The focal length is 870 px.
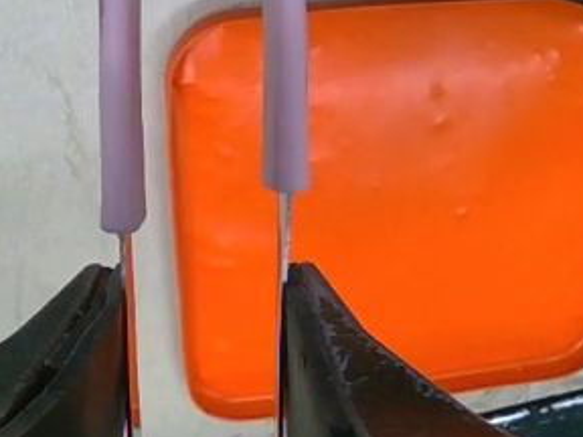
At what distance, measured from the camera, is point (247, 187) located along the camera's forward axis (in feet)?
1.05

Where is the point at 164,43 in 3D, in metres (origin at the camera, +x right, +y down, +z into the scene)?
(-0.042, -0.058, 0.284)

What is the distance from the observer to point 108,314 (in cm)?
11.8

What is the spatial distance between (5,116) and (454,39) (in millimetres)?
156

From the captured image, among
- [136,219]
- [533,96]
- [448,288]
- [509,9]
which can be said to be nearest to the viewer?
[136,219]

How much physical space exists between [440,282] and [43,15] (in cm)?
19.3

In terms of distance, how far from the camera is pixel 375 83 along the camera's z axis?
0.30 metres

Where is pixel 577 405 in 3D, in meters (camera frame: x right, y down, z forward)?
(0.136, 0.088, 0.431)

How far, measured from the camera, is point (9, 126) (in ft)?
0.95

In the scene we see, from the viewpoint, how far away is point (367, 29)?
0.29 meters

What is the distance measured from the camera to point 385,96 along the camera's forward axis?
0.31 m

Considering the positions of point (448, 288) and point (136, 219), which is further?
point (448, 288)

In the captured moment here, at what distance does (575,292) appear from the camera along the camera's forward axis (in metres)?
0.39

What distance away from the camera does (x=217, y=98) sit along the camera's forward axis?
0.974 ft

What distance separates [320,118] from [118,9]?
0.609 ft

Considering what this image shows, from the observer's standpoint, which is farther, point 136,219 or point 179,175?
point 179,175

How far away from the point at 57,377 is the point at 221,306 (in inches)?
10.19

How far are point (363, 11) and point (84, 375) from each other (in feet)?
0.70

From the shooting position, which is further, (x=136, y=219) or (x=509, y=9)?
(x=509, y=9)

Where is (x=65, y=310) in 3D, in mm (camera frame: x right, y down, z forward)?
(-30, 12, 115)

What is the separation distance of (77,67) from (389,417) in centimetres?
22.5

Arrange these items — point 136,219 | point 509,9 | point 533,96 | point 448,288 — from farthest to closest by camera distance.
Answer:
point 448,288 → point 533,96 → point 509,9 → point 136,219

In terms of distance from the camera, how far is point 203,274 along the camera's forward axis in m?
0.34
